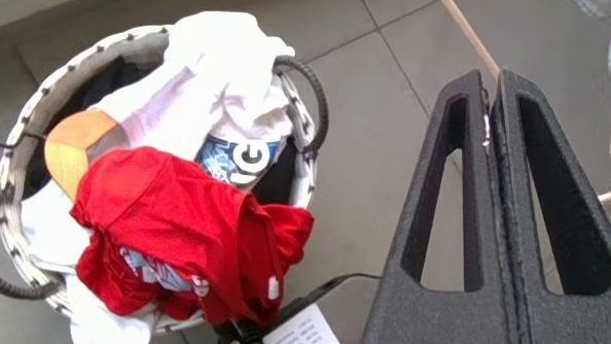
Operator: How far does point (97, 337) lie from the point of view of this shot? A rough figure will do. Tell me briefly.
Robot: Looks like 0.84 metres.
Operator: Work out how far the garment at (181, 232) is from point (97, 337). A rough figure will do. Answer in a sentence.
Robot: They're about 0.17 metres apart.
Operator: What's the distance from my viewpoint to the garment at (181, 232)? A rough figure will do. Tell me briefly.
Robot: Roughly 0.79 metres from the viewpoint.
Operator: Would you say point (59, 255) sits under 0.4 metres away from the camera? Write 1 for yes and 0 for no.
Robot: 0
Operator: In this photo, does point (66, 147) lie less than 1.6 metres from the point the shot was taken from? Write 1 for yes and 0 for no.
Robot: 1
Operator: Point (119, 119) is less than 0.58 metres from camera, true? Write 1 for yes and 0 for no.
Robot: 0
Operator: Camera distance of point (163, 218)? A rough figure will do. Tell me briefly.
Robot: Estimated at 0.79 metres.
